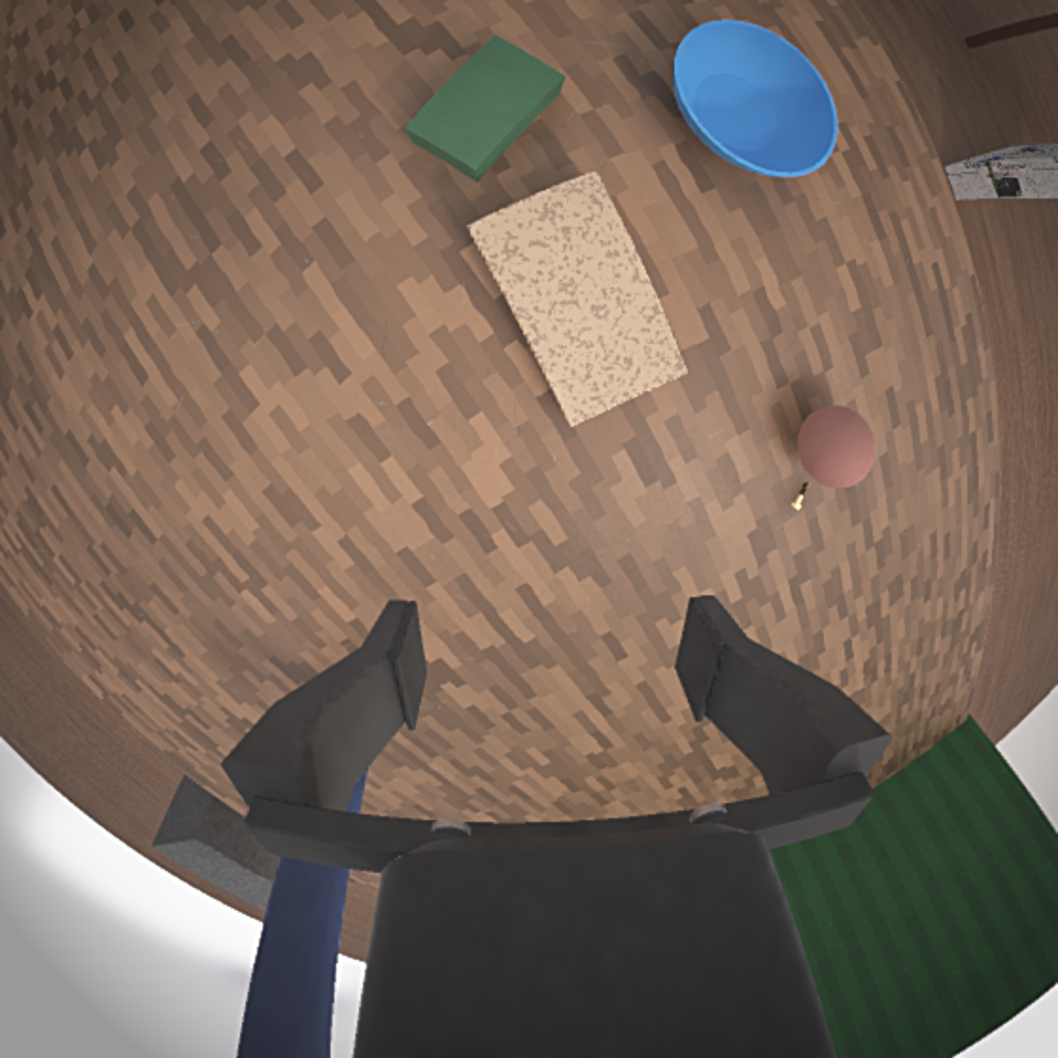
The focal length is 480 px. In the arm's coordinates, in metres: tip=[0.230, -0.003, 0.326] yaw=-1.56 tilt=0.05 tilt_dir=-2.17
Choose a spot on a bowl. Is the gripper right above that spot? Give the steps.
Bowl: at (754, 99)
Going straight down, the gripper lands at: (516, 412)
Offset right in the image ≈ 0.169 m
Offset up in the image ≈ 0.252 m
Image right, in the arm's axes = (cos(yaw), sin(yaw)) = (cos(-1.56), sin(-1.56)) = (0.011, -1.000)
Image up, in the arm's axes = (-sin(yaw), cos(yaw)) = (1.000, 0.011)
Move = offset right × image right + offset up × image up = 0.169 × (0.011, -1.000) + 0.252 × (1.000, 0.011) = (0.254, -0.166) m
Goal = tip + move = (0.230, -0.003) + (0.254, -0.166) = (0.484, -0.169) m
Distance to move = √(0.254² + (-0.166)²) = 0.303 m
Lined up (within 0.02 m)? 0.303 ≥ 0.02, so no
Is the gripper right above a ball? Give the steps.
Ball: at (836, 446)
Going straight down, the gripper lands at: (516, 412)
Offset right in the image ≈ 0.222 m
Offset up in the image ≈ -0.002 m
Image right, in the arm's axes = (cos(yaw), sin(yaw)) = (cos(-1.56), sin(-1.56)) = (0.011, -1.000)
Image up, in the arm's axes = (-sin(yaw), cos(yaw)) = (1.000, 0.011)
Move = offset right × image right + offset up × image up = 0.222 × (0.011, -1.000) + (-0.002) × (1.000, 0.011) = (0.000, -0.222) m
Goal = tip + move = (0.230, -0.003) + (0.000, -0.222) = (0.230, -0.225) m
Distance to move = √(0.000² + (-0.222)²) = 0.222 m
Lined up (within 0.02 m)? 0.222 ≥ 0.02, so no
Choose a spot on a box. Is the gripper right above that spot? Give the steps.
Box: at (580, 295)
Going straight down, the gripper lands at: (516, 412)
Offset right in the image ≈ 0.037 m
Offset up in the image ≈ 0.080 m
Image right, in the arm's axes = (cos(yaw), sin(yaw)) = (cos(-1.56), sin(-1.56)) = (0.011, -1.000)
Image up, in the arm's axes = (-sin(yaw), cos(yaw)) = (1.000, 0.011)
Move = offset right × image right + offset up × image up = 0.037 × (0.011, -1.000) + 0.080 × (1.000, 0.011) = (0.080, -0.036) m
Goal = tip + move = (0.230, -0.003) + (0.080, -0.036) = (0.310, -0.039) m
Distance to move = √(0.080² + (-0.036)²) = 0.088 m
Lined up (within 0.02 m)? 0.088 ≥ 0.02, so no
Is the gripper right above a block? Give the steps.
Block: at (484, 106)
Going straight down, the gripper lands at: (516, 412)
Offset right in the image ≈ -0.021 m
Offset up in the image ≈ 0.203 m
Image right, in the arm's axes = (cos(yaw), sin(yaw)) = (cos(-1.56), sin(-1.56)) = (0.011, -1.000)
Image up, in the arm's axes = (-sin(yaw), cos(yaw)) = (1.000, 0.011)
Move = offset right × image right + offset up × image up = -0.021 × (0.011, -1.000) + 0.203 × (1.000, 0.011) = (0.203, 0.023) m
Goal = tip + move = (0.230, -0.003) + (0.203, 0.023) = (0.433, 0.020) m
Distance to move = √(0.203² + 0.023²) = 0.204 m
Lined up (within 0.02 m)? 0.204 ≥ 0.02, so no
